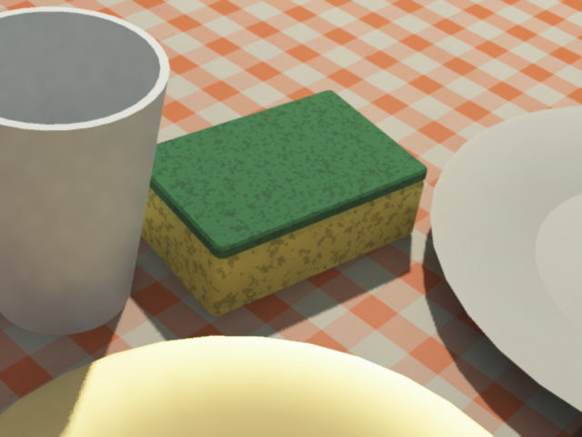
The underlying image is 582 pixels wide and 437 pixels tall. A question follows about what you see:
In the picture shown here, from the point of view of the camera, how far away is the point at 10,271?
364 millimetres

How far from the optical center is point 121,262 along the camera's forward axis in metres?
0.38

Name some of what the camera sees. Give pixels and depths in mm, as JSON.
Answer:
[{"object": "sponge", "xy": [277, 198], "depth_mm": 403}]

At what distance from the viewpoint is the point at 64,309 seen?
37.5 centimetres

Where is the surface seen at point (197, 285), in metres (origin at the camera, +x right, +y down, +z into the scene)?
(-0.036, 0.026, 0.400)

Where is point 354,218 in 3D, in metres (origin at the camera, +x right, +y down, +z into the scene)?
(0.025, 0.000, 0.416)

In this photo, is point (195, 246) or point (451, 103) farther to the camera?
point (451, 103)

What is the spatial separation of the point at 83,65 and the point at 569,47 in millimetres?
323

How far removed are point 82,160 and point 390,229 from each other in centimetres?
15.7

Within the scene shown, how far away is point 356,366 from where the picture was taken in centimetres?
36.7

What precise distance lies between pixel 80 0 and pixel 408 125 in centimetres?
19.8

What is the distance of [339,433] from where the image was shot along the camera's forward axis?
13.84 inches

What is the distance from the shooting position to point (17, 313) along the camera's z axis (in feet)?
1.25

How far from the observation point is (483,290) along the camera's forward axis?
407mm

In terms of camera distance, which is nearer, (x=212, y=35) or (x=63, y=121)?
(x=63, y=121)

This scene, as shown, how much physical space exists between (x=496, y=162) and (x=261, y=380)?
0.17 m

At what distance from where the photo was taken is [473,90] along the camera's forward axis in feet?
1.80

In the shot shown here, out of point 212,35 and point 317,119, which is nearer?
point 317,119
